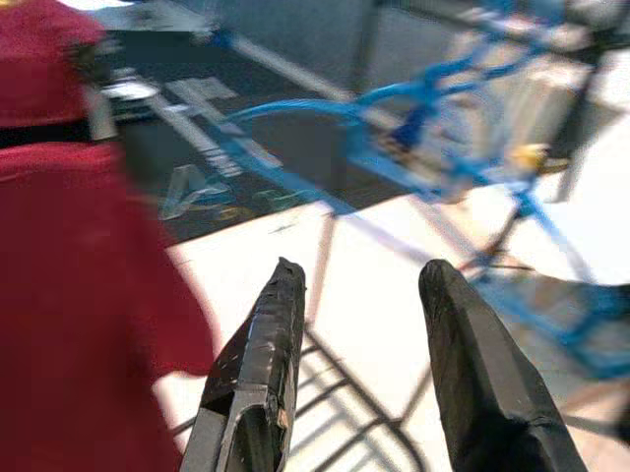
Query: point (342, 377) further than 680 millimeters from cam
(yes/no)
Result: Yes
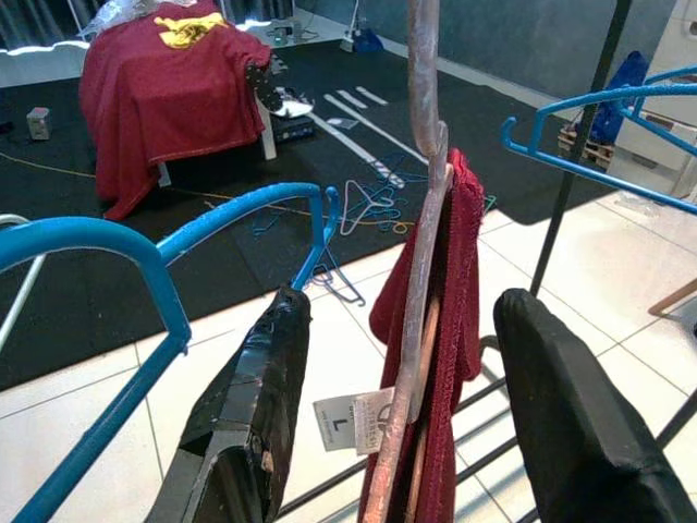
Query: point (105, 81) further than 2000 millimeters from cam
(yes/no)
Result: No
